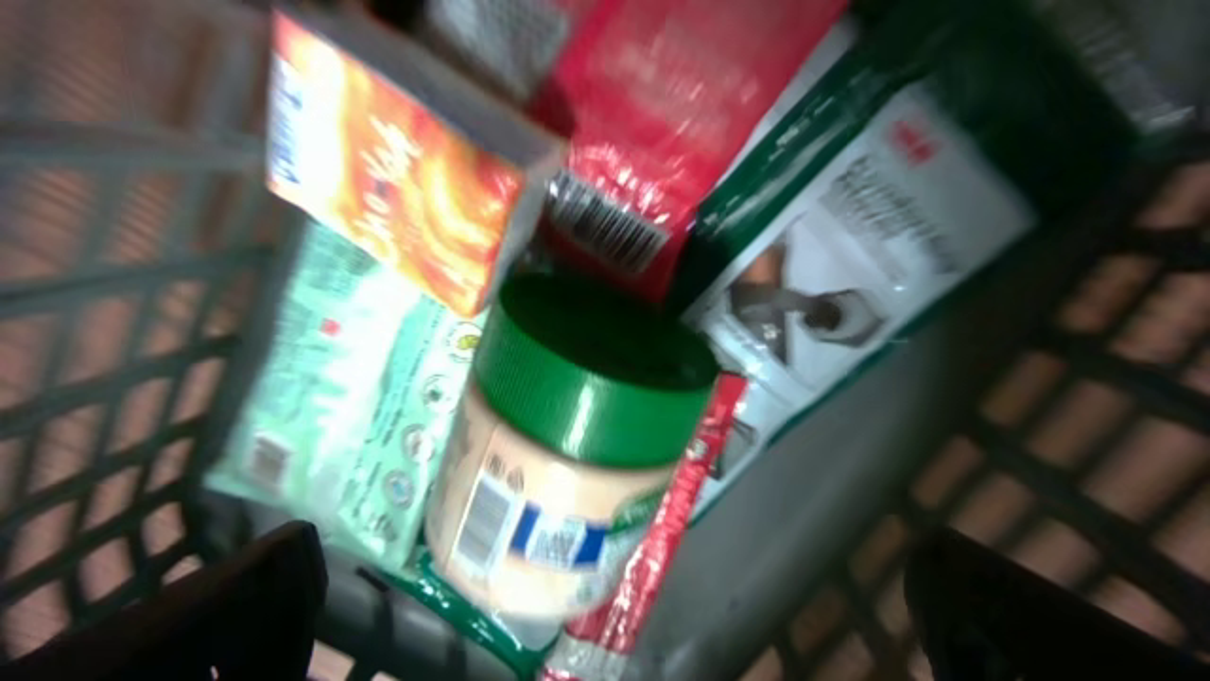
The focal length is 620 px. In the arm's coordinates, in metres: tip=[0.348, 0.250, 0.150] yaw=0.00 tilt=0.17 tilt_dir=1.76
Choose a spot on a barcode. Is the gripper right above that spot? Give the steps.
Barcode: at (615, 235)
Spot straight below the gripper: (612, 422)
Offset right in the picture ≈ -0.001 m
Offset up in the picture ≈ 0.038 m
Picture right, in the arm's axes = (cos(yaw), sin(yaw)) = (cos(0.00), sin(0.00)) = (1.000, 0.000)
Picture up, in the arm's axes = (-sin(yaw), cos(yaw)) = (0.000, 1.000)
Move = offset right × picture right + offset up × picture up = -0.001 × (1.000, 0.000) + 0.038 × (0.000, 1.000) = (-0.001, 0.038) m
Goal = tip + move = (0.348, 0.250) + (-0.001, 0.038) = (0.347, 0.288) m
Length of the move = √((-0.001)² + 0.038²) = 0.038 m
Lined up (within 0.02 m)? 0.038 ≥ 0.02, so no
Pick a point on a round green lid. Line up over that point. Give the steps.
Round green lid: at (594, 369)
Spot straight below the gripper: (612, 422)
Offset right in the picture ≈ -0.004 m
Offset up in the picture ≈ 0.013 m
Picture right, in the arm's axes = (cos(yaw), sin(yaw)) = (cos(0.00), sin(0.00)) = (1.000, 0.000)
Picture up, in the arm's axes = (-sin(yaw), cos(yaw)) = (0.000, 1.000)
Move = offset right × picture right + offset up × picture up = -0.004 × (1.000, 0.000) + 0.013 × (0.000, 1.000) = (-0.004, 0.013) m
Goal = tip + move = (0.348, 0.250) + (-0.004, 0.013) = (0.344, 0.263) m
Length of the move = √((-0.004)² + 0.013²) = 0.014 m
Lined up before the move (within 0.02 m)? 0.014 < 0.02, so yes
